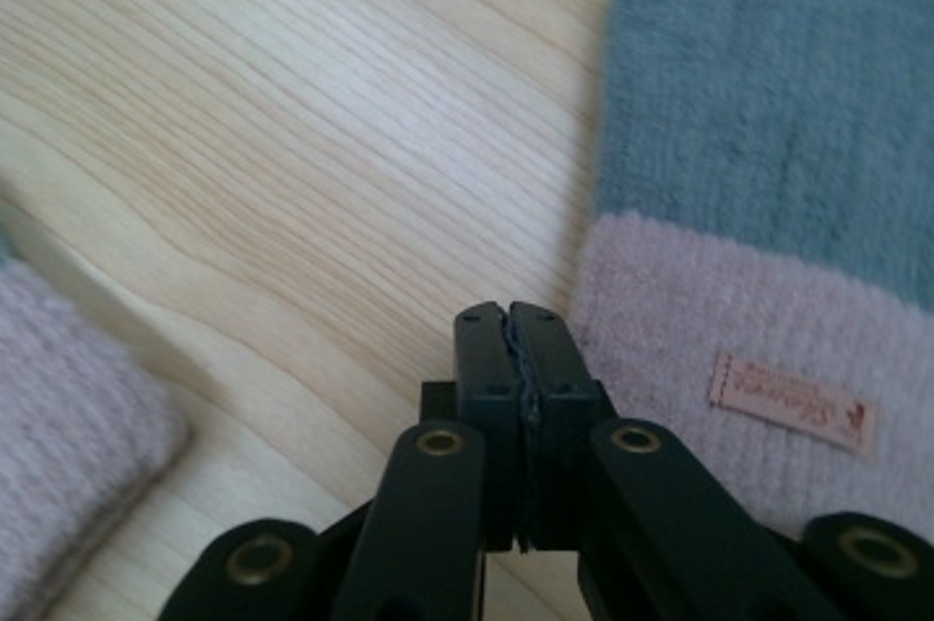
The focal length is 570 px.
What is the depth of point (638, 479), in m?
0.06
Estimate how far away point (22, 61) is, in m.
0.13
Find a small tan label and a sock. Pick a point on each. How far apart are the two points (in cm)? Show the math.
Small tan label: pixel (758, 391), depth ~ 10.1 cm
Sock: pixel (797, 250), depth ~ 10.9 cm
Offset across the image ~ 2.9 cm
Depth offset = 10.9 - 10.1 = 0.8 cm
Distance = sqrt(offset across the image**2 + depth offset**2) = sqrt(2.9**2 + 0.8**2) = 3.0 cm
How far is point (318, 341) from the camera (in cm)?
12.3
